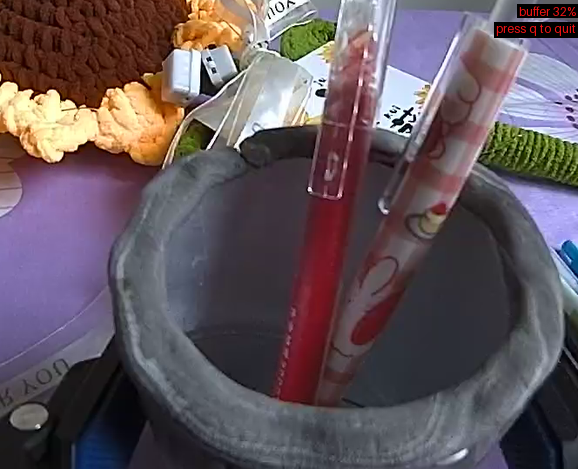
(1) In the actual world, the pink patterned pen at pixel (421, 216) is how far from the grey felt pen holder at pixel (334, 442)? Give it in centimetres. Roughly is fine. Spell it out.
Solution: four centimetres
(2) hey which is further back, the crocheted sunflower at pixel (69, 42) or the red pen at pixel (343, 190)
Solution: the crocheted sunflower
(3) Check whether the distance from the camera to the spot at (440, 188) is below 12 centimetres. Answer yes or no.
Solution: yes
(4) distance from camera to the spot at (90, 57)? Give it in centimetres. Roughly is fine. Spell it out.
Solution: twenty-three centimetres
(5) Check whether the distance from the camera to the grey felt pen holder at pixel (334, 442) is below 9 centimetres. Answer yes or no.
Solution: yes
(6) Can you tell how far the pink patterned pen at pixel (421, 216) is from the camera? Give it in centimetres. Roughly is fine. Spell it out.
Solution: eight centimetres
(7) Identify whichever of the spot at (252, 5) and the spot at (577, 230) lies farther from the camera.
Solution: the spot at (252, 5)
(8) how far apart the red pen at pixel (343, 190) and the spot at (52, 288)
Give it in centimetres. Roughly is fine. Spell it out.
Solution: fifteen centimetres
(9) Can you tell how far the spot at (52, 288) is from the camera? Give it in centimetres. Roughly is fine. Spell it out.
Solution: twenty centimetres
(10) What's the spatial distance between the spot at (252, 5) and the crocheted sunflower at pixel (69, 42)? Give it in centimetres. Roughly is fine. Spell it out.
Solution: ten centimetres
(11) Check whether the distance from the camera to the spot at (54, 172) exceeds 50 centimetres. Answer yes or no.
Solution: no
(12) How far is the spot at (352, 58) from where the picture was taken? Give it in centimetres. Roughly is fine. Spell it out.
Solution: nine centimetres
